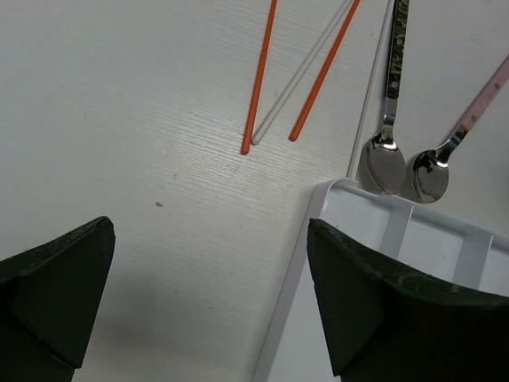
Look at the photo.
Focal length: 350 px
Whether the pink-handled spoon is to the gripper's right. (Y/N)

Y

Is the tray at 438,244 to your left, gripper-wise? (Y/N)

N

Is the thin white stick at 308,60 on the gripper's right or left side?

I'd say right.

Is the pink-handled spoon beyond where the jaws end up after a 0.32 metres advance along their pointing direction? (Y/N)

N

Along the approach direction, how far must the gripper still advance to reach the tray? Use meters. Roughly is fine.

Something like 0.09 metres.

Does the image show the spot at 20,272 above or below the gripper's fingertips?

The spot at 20,272 appears below the gripper's fingertips in the image.

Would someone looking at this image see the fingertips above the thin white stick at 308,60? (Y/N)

N.

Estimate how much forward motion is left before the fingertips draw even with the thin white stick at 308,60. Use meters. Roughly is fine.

0.23 metres along the approach axis.

